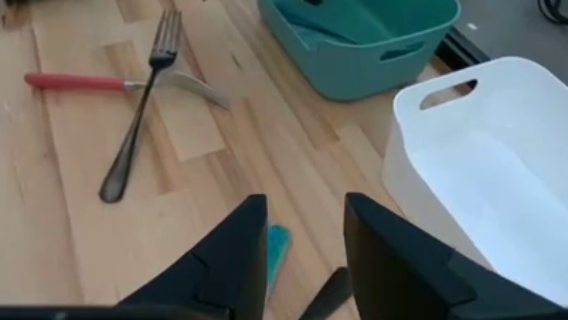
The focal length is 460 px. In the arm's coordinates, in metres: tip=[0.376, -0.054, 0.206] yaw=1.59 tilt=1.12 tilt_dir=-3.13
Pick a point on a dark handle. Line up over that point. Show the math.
Dark handle: at (115, 184)
Spot straight below the gripper: below the image
Error right in the image ≈ -0.128 m
Error up in the image ≈ 0.157 m
Image right, in the arm's axes = (cos(yaw), sin(yaw)) = (cos(1.59), sin(1.59)) = (-0.019, 1.000)
Image up, in the arm's axes = (-sin(yaw), cos(yaw)) = (-1.000, -0.019)
Move = error right × image right + error up × image up = -0.128 × (-0.019, 1.000) + 0.157 × (-1.000, -0.019) = (-0.155, -0.131) m
Goal = tip + move = (0.376, -0.054) + (-0.155, -0.131) = (0.221, -0.185) m
Length of the move = √((-0.155)² + (-0.131)²) = 0.203 m
Lined up to begin with (within 0.02 m)? 0.203 ≥ 0.02, so no
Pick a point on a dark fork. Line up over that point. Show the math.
Dark fork: at (165, 50)
Spot straight below the gripper: below the image
Error right in the image ≈ -0.112 m
Error up in the image ≈ 0.315 m
Image right, in the arm's axes = (cos(yaw), sin(yaw)) = (cos(1.59), sin(1.59)) = (-0.019, 1.000)
Image up, in the arm's axes = (-sin(yaw), cos(yaw)) = (-1.000, -0.019)
Move = error right × image right + error up × image up = -0.112 × (-0.019, 1.000) + 0.315 × (-1.000, -0.019) = (-0.313, -0.118) m
Goal = tip + move = (0.376, -0.054) + (-0.313, -0.118) = (0.063, -0.172) m
Length of the move = √((-0.313)² + (-0.118)²) = 0.335 m
Lined up to begin with (within 0.02 m)? 0.335 ≥ 0.02, so no
